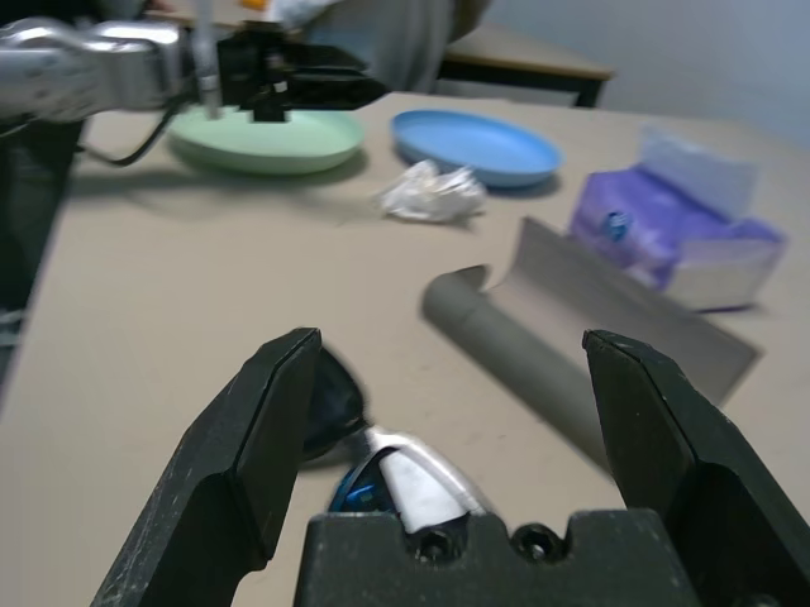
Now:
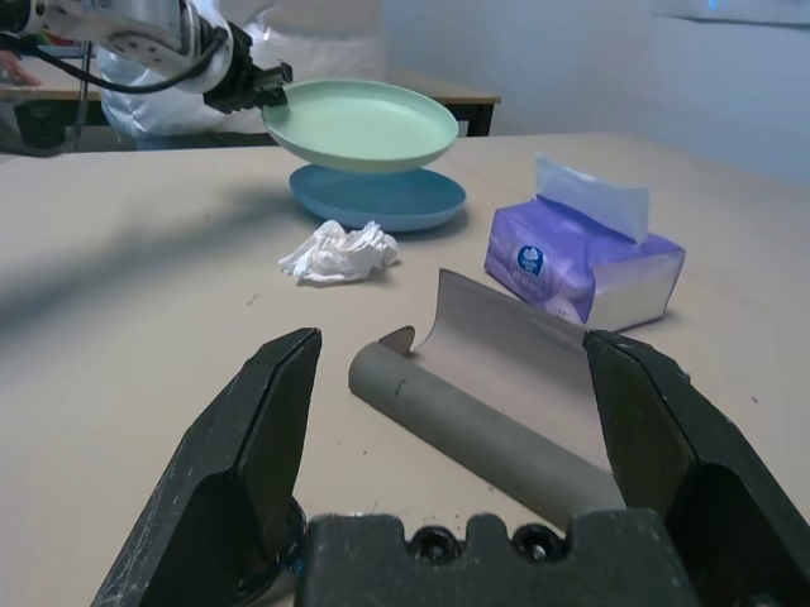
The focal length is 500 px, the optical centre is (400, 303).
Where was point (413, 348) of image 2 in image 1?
[486, 288]
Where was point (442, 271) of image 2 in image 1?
[525, 220]
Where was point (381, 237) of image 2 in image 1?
[471, 183]
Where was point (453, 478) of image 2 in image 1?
[504, 405]
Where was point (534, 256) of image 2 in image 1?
[620, 222]
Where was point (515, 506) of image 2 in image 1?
[561, 440]
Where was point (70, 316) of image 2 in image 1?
[186, 212]
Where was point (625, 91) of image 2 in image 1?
[761, 77]
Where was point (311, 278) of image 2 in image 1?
[397, 214]
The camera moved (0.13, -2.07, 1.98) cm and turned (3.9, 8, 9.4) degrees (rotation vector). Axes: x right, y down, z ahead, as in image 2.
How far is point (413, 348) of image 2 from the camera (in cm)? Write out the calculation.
Match in image 1: (486, 288)
Lens distortion: small
Without the rotation = (486, 288) rotated by (-3.9, -8, -9.4) degrees = (415, 314)
Shift in y = 314 - 348 = -34 px
Pixels from centre = 314 - 303 = 11 px
Depth = (focal length * move down - pixels from centre * move ahead) / shift = (500 * (-2.07) - 11 * 1.98) / (-34) = (-1035 - 21.78) / (-34) = -1056.78 / (-34) = 31.1 cm
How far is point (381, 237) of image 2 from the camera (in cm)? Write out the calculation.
Match in image 1: (471, 183)
Lens distortion: small
Without the rotation = (471, 183) rotated by (-3.9, -8, -9.4) degrees = (383, 215)
Shift in y = 215 - 237 = -22 px
Pixels from centre = 215 - 303 = -88 px
Depth = (focal length * move down - pixels from centre * move ahead) / shift = (500 * (-2.07) - (-88) * 1.98) / (-22) = (-1035 - (-174.24)) / (-22) = -860.76 / (-22) = 39.1 cm
